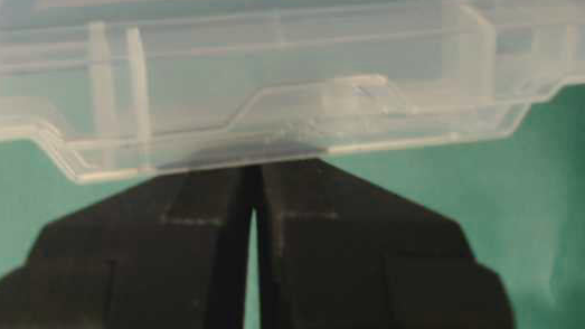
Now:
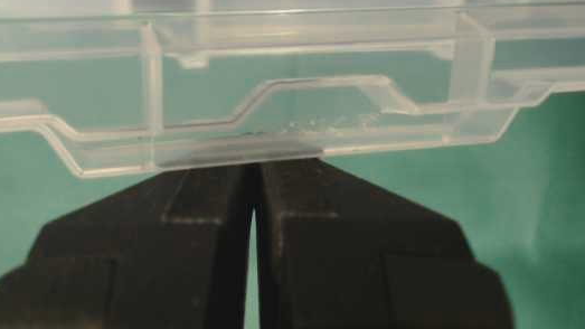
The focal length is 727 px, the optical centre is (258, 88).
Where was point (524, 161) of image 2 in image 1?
[536, 194]
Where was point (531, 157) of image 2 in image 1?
[545, 188]
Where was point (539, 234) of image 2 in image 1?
[557, 277]
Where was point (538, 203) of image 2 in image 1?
[555, 241]
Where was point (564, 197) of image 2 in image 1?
out of view
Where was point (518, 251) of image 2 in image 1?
[533, 297]
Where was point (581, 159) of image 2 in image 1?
out of view
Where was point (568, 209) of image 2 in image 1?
out of view
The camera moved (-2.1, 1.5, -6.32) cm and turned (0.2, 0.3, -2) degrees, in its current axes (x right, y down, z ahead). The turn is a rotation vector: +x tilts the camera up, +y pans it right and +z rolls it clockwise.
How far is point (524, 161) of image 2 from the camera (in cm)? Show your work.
Match in image 1: (536, 194)
Lens distortion: small
Corrected for the turn = (536, 194) rotated by (-0.2, -0.3, 2) degrees = (528, 206)
Disparity in y = 206 − 161 = 45 px
Pixels from centre = 206 − 88 = 118 px
Depth = (focal length × move down − pixels from centre × move ahead) / disparity = (727 × 1.5 − 118 × (-6.32)) / 45 = (1090.5 − (-745.76)) / 45 = 1836.26 / 45 = 40.8 cm
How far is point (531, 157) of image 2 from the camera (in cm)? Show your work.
Match in image 1: (545, 188)
Lens distortion: small
Corrected for the turn = (545, 188) rotated by (-0.2, -0.3, 2) degrees = (537, 200)
Disparity in y = 200 − 157 = 43 px
Pixels from centre = 200 − 88 = 112 px
Depth = (focal length × move down − pixels from centre × move ahead) / disparity = (727 × 1.5 − 112 × (-6.32)) / 43 = (1090.5 − (-707.84)) / 43 = 1798.34 / 43 = 41.8 cm
